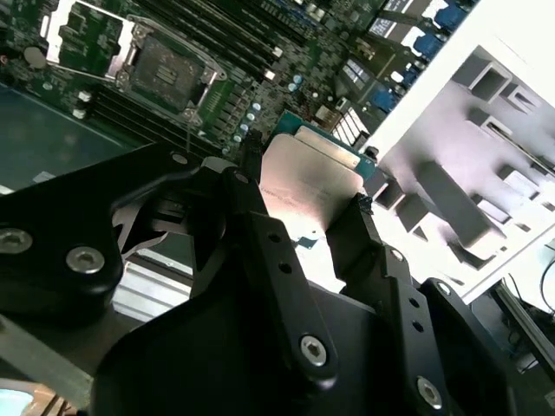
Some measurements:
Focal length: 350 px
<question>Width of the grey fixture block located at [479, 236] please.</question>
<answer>around 3.0 cm</answer>
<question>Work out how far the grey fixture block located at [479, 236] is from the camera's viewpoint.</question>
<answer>around 29.4 cm</answer>
